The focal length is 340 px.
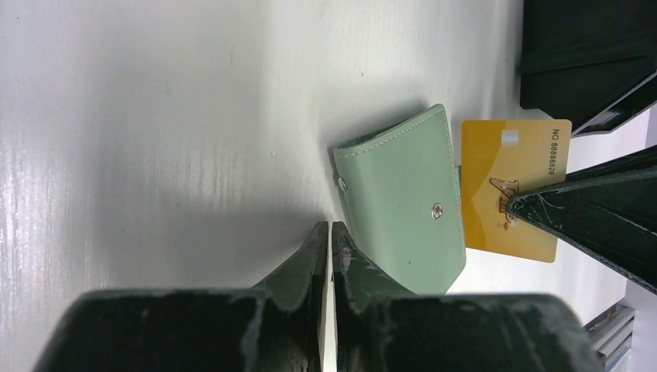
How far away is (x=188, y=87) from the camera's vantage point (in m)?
0.113

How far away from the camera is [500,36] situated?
23.1 cm

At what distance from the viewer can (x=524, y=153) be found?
182 millimetres

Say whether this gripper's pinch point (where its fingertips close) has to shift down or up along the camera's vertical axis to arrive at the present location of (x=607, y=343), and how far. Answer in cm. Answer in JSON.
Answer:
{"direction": "down", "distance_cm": 21.9}

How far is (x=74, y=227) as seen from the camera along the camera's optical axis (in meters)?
0.098

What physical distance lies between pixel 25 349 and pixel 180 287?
4.2 centimetres

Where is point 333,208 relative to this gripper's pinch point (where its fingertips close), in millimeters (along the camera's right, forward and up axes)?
(2, 6, 9)

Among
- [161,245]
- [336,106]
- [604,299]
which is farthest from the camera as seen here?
[604,299]

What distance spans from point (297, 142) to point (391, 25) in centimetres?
8.1

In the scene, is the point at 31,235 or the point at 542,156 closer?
the point at 31,235

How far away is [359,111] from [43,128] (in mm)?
117

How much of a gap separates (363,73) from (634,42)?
16.4 cm

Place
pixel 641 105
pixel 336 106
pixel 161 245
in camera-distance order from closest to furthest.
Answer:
pixel 161 245, pixel 336 106, pixel 641 105

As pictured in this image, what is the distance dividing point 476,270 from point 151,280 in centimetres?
21.2

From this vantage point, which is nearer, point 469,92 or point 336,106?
point 336,106

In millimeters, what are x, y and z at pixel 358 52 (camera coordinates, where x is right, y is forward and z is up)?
(11, 156, 63)

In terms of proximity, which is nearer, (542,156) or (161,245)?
(161,245)

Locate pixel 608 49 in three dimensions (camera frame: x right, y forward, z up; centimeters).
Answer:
(16.5, 19.9, 8.3)

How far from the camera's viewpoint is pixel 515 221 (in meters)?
0.195

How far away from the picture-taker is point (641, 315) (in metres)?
0.589

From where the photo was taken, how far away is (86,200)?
99 millimetres

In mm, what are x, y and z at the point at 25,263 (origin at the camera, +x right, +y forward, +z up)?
(-86, 92, -21)

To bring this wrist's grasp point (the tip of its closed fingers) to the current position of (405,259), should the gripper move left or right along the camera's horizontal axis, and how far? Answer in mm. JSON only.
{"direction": "right", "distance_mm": 37}

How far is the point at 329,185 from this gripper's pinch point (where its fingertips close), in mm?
20

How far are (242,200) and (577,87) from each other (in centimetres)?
22.9

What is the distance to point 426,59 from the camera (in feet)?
0.610

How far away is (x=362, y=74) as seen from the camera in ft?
0.522
